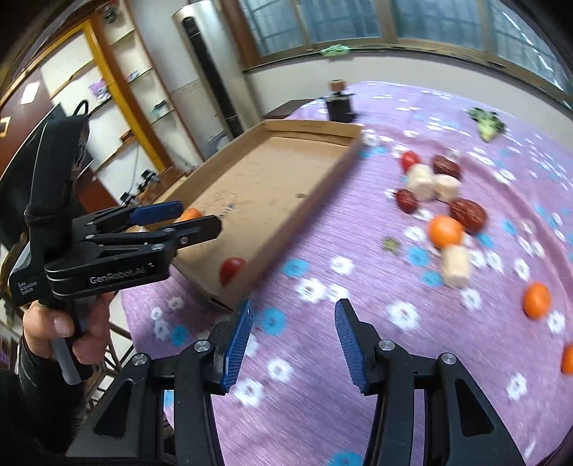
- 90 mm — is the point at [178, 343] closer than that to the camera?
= no
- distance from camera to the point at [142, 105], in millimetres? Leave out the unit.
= 1284
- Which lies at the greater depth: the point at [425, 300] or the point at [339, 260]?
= point at [339, 260]
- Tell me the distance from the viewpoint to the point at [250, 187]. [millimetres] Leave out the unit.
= 307
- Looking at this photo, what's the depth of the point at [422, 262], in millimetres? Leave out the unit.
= 175
